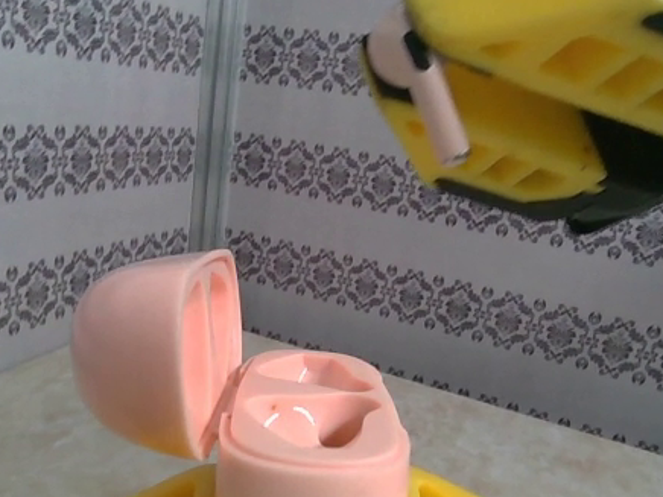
Along the optical axis, what's the offset from the spot at 57,190 to the spot at 376,148 in m?
0.151 metres

Compute the norm of the vector from the spot at 376,148 to the spot at 373,275. In m, please.
0.159 metres

Depth of the spot at 599,269 from the viewer in m?
0.669 metres

Could you figure out which of the spot at 558,329 and the spot at 402,107 is farther away?
The spot at 558,329

Nearer to camera: the spot at 373,275, or the spot at 455,137?
The spot at 455,137

